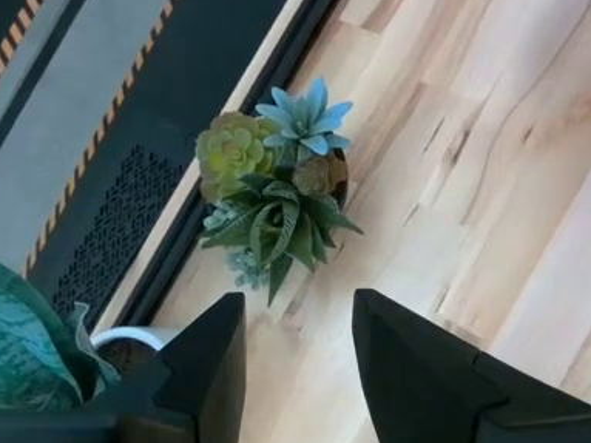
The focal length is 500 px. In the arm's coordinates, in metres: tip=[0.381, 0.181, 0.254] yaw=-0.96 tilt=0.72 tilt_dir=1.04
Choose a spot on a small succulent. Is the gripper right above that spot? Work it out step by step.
Small succulent: at (276, 189)
Going straight down, the gripper lands at: (401, 357)
Gap right in the image ≈ -0.053 m
Gap up in the image ≈ 0.091 m
Image right, in the arm's axes = (cos(yaw), sin(yaw)) = (cos(-0.96), sin(-0.96)) = (0.574, -0.819)
Image up, in the arm's axes = (-sin(yaw), cos(yaw)) = (0.819, 0.574)
Move = gap right * image right + gap up * image up = -0.053 * (0.574, -0.819) + 0.091 * (0.819, 0.574) = (0.044, 0.096) m
New position = tip + move = (0.381, 0.181) + (0.044, 0.096) = (0.425, 0.277) m
Distance to move = sqrt(0.044^2 + 0.096^2) = 0.106 m
Lined up (within 0.02 m)? 0.106 >= 0.02, so no
